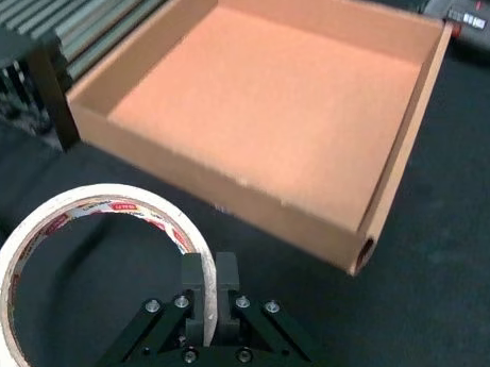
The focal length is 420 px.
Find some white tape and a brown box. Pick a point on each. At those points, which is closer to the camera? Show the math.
White tape: pixel (77, 203), depth ≈ 19.3 cm
Brown box: pixel (268, 95), depth ≈ 31.6 cm
Compare the depths: 19.3 < 31.6
Closer: white tape
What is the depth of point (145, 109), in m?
0.313
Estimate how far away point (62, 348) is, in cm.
20.6
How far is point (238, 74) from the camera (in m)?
0.334
